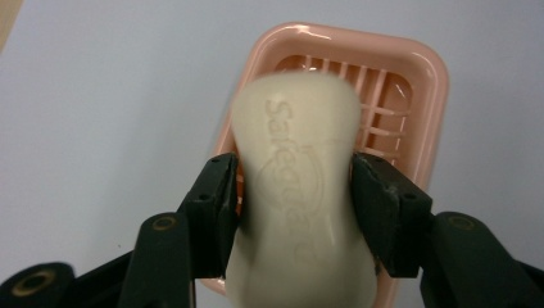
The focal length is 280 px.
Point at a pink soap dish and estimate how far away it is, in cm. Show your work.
Pixel: (391, 67)
Edges: (265, 33), (439, 124)
Size in the image = √((439 - 265)² + (124 - 33)²) = 196 px
True size ≈ 8.3 cm
Depth = focal length · true size / size in the image = 280 · 8.3 / 196 = 11.9 cm
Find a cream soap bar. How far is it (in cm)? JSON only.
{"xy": [300, 266], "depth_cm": 7.9}
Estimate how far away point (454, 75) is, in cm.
14.2
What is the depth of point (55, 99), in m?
0.20
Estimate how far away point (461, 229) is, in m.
0.06
